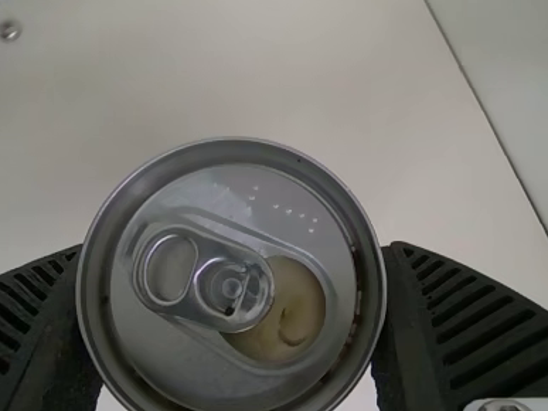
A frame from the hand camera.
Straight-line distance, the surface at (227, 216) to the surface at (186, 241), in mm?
9
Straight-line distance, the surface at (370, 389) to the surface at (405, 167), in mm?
115
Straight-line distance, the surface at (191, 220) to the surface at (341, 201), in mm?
27
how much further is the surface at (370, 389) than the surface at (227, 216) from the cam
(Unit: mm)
171
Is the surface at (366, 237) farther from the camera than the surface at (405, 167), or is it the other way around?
surface at (405, 167)
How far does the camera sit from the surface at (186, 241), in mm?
99
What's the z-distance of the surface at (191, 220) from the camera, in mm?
100
